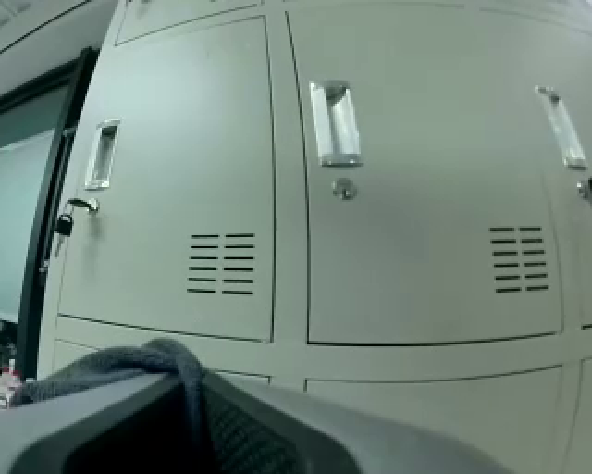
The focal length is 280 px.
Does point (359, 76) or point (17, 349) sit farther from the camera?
Point (17, 349)
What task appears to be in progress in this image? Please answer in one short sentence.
No definite task is evident, although the camera is facing a set of closed lockers, one of which has a key in its lock.
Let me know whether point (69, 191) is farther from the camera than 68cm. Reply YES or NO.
NO
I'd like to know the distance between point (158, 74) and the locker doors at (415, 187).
35.4cm
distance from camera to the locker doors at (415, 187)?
28.2cm
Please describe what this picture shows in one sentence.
The picture shows a bank of pale metal lockers with recessed silver handles, locks and ventilation slots, with a grey and black object and a dark grey cord-like or fabric item in the foreground.
